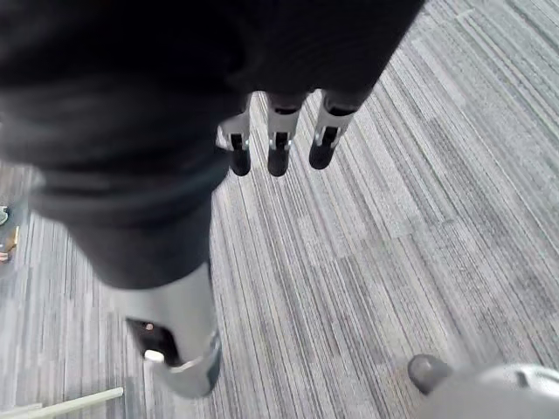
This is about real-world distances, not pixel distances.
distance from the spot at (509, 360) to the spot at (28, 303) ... 1675 mm
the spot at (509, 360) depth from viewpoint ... 432 mm
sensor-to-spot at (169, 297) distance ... 70 mm
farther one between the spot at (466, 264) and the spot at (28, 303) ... The spot at (28, 303)
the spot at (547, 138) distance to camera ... 504 mm
